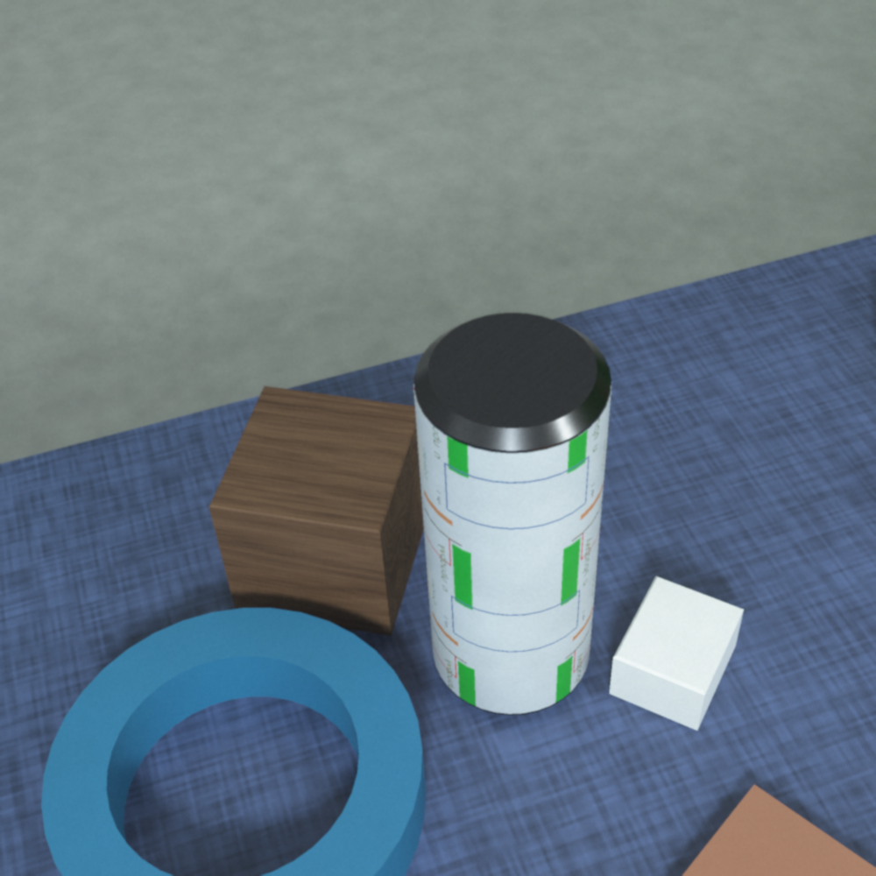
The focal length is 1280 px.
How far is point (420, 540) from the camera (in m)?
0.47
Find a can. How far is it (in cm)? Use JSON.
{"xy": [512, 505], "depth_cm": 34.2}
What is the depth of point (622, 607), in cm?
45.0
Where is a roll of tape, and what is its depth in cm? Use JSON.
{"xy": [218, 674], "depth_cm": 41.9}
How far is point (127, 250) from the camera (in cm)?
210.6
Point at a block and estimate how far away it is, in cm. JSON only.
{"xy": [675, 652], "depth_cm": 41.0}
